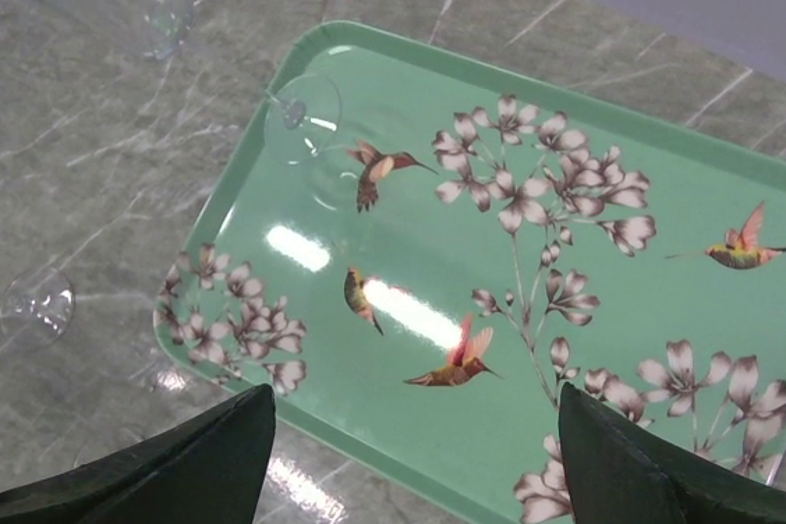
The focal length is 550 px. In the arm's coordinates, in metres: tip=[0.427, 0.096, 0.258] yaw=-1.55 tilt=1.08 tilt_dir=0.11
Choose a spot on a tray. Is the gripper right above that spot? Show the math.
Tray: pixel (703, 342)
Where the gripper would land: (489, 425)
Offset right in the image ≈ 0.144 m
Offset up in the image ≈ 0.055 m
Image right, in the arm's axes = (cos(yaw), sin(yaw)) = (cos(-1.55), sin(-1.55)) = (0.021, -1.000)
Image up, in the arm's axes = (-sin(yaw), cos(yaw)) = (1.000, 0.021)
Move = offset right · image right + offset up · image up = 0.144 · (0.021, -1.000) + 0.055 · (1.000, 0.021) = (0.058, -0.143) m
Goal = tip + move = (0.427, 0.096) + (0.058, -0.143) = (0.485, -0.047) m
Distance to move = √(0.058² + (-0.143)²) = 0.154 m
Lined up (within 0.02 m)? 0.154 ≥ 0.02, so no
